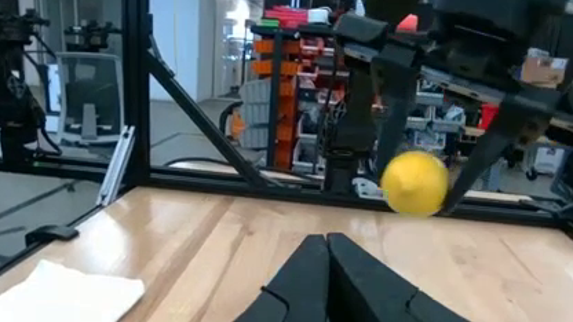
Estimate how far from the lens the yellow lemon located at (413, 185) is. 0.274 m
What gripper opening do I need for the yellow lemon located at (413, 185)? 0.041 m
